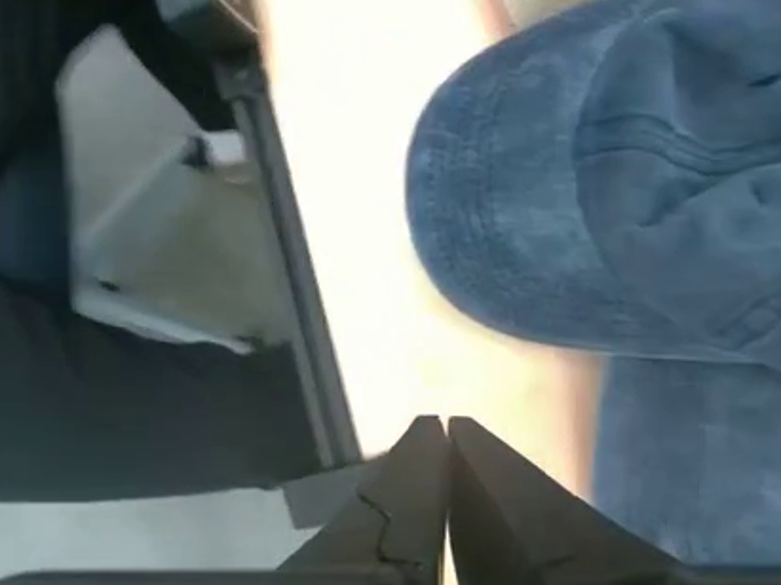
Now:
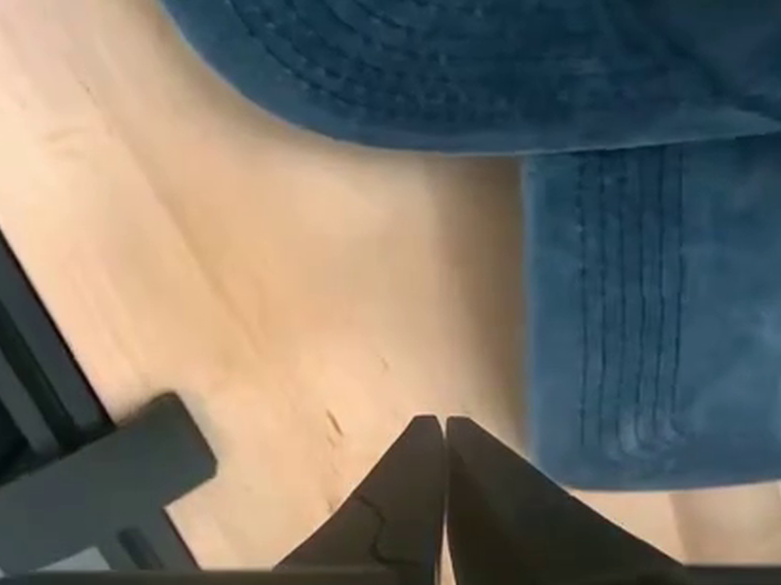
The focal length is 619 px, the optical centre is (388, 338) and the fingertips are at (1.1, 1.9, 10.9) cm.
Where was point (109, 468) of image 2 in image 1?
[347, 482]
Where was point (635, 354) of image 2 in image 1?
[668, 487]
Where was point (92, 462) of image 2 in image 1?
[343, 476]
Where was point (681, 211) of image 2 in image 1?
[702, 401]
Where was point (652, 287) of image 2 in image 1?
[681, 447]
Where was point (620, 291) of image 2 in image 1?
[659, 445]
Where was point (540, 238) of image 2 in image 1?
[607, 401]
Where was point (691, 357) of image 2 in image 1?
[712, 499]
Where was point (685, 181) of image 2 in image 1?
[706, 384]
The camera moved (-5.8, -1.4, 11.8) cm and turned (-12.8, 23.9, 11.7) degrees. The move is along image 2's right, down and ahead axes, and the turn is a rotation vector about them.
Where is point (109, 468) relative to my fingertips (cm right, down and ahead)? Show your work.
Same point in image 1: (347, 482)
Lens distortion: small
Corrected for the turn = (347, 482) rotated by (12.8, -23.9, -11.7) degrees = (90, 382)
Disparity in y = 382 - 468 = -86 px
Pixels from centre = 382 - 338 = 44 px
Depth = (focal length · move down - pixels from centre · move ahead) / disparity = (619 · (-1.4) - 44 · 11.8) / (-86) = (-866.6 - 519.2) / (-86) = -1385.8 / (-86) = 16.1 cm
Right of the camera = (x - centre x) · depth / focal length = (109 - 388) · 16.1 / 619 = -7.3 cm
Down from the camera = (y - centre y) · depth / focal length = (468 - 338) · 16.1 / 619 = 3.4 cm
Offset = (right, down, depth) - fingertips = (-7.3, 3.4, 16.1) - (1.1, 1.9, 10.9) = (-8.4, 1.5, 5.2) cm
Is that point where the fingertips would close? no
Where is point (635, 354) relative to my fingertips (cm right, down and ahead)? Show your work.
Same point in image 1: (668, 487)
Lens distortion: small
Corrected for the turn = (668, 487) rotated by (12.8, -23.9, -11.7) degrees = (399, 310)
Disparity in x = 399 - 635 = -236 px
Pixels from centre = 399 - 388 = 11 px
Depth = (focal length · move right - pixels from centre · move ahead) / disparity = (619 · (-5.8) - 11 · 11.8) / (-236) = (-3590.2 - 129.8) / (-236) = -3720 / (-236) = 15.8 cm
Right of the camera = (x - centre x) · depth / focal length = (635 - 388) · 15.8 / 619 = 6.3 cm
Down from the camera = (y - centre y) · depth / focal length = (354 - 338) · 15.8 / 619 = 0.4 cm
Offset = (right, down, depth) - fingertips = (6.3, 0.4, 15.8) - (1.1, 1.9, 10.9) = (5.2, -1.5, 4.9) cm
Is that point where the fingertips would close? no
